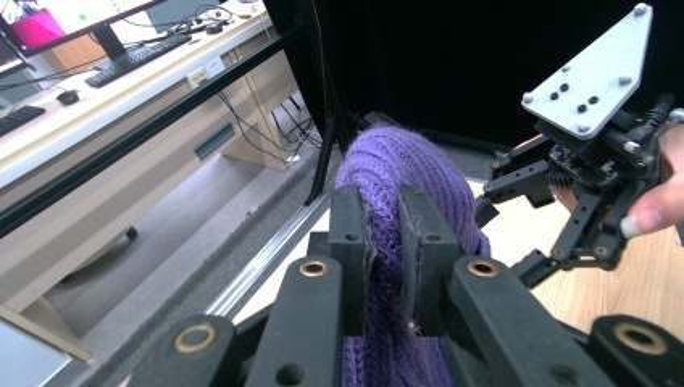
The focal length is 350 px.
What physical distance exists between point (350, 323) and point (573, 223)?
0.670 feet

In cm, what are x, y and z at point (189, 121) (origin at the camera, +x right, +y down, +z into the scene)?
(-61.2, -28.9, 139.8)

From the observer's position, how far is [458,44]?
1311mm

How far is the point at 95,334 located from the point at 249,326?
167.2cm

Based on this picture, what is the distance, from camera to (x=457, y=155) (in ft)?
5.464

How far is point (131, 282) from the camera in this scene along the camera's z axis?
1506 mm

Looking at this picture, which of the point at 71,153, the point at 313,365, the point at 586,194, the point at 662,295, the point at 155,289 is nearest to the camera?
the point at 313,365

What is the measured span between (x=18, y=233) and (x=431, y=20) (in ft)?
5.067

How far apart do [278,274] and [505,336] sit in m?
0.578

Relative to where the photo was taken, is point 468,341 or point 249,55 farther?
point 249,55

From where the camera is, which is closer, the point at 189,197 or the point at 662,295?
the point at 662,295

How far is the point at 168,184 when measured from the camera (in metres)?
1.385

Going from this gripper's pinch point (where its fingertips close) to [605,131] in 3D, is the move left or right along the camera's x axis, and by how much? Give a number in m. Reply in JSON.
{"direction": "right", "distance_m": 0.146}

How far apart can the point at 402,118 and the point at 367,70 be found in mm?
297

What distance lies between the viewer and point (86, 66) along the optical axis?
61.16 inches

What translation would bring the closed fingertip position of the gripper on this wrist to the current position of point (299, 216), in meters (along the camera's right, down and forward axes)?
(-0.202, 0.095, 1.452)

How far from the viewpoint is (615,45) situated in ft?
0.660

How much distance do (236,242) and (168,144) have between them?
1.618 feet

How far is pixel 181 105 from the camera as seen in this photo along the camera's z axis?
3.416ft

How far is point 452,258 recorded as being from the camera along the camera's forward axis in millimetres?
78

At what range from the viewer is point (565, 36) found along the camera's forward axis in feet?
3.544

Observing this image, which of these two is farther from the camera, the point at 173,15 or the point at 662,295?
the point at 173,15

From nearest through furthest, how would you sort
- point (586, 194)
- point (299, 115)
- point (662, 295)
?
point (586, 194) < point (662, 295) < point (299, 115)

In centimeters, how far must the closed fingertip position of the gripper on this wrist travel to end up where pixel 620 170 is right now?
19.4

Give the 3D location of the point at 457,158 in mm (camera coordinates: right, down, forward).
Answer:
(540, -165, 1647)

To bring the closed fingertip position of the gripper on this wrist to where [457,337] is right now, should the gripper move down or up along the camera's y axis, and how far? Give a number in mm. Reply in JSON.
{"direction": "down", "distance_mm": 23}

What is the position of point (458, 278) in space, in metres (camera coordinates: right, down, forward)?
(0.023, 0.016, 0.068)
